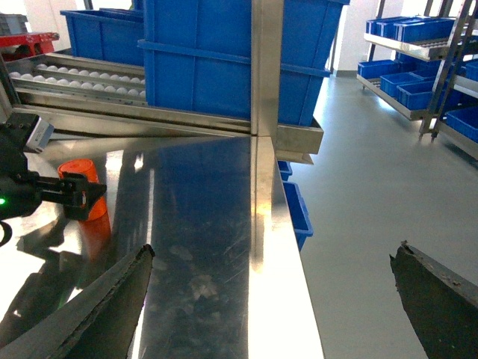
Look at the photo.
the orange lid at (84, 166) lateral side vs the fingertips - Left.
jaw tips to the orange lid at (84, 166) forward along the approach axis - 30cm.
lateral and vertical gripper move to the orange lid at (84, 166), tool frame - Left 24cm, then down 12cm.
